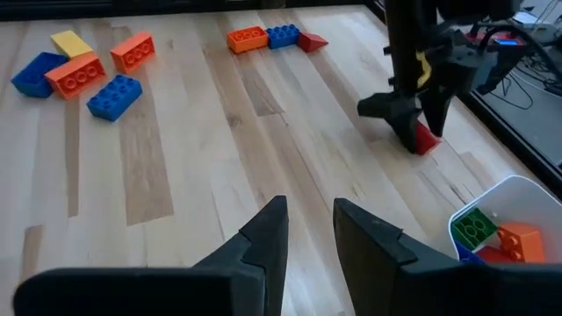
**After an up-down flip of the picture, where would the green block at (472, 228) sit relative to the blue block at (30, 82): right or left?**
right

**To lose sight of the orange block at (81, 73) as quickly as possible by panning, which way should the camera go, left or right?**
right

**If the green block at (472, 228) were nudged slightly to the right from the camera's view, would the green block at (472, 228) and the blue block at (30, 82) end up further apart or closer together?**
further apart

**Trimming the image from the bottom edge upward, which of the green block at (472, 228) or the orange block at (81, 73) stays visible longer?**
the orange block

